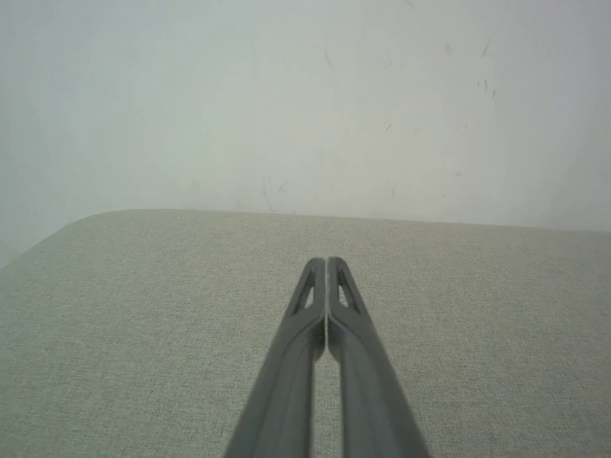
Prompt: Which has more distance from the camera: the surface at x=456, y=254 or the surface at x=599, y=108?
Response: the surface at x=599, y=108

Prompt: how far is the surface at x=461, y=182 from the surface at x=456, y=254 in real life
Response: 29.3 centimetres

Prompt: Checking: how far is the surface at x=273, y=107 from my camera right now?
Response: 57.5 centimetres

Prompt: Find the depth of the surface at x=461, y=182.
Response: 61.4 centimetres

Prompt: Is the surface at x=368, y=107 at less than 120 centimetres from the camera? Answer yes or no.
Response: yes

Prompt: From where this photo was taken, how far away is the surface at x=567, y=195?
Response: 60.5 centimetres

